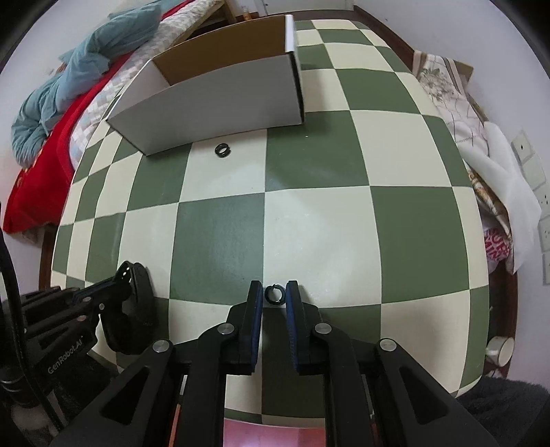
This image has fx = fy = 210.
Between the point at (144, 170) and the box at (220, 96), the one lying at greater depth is the point at (144, 170).
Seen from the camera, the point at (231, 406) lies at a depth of 113 mm.
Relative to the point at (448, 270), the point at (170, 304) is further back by 37 mm.
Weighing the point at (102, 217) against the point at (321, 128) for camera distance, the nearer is the point at (321, 128).
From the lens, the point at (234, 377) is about 120 mm away.
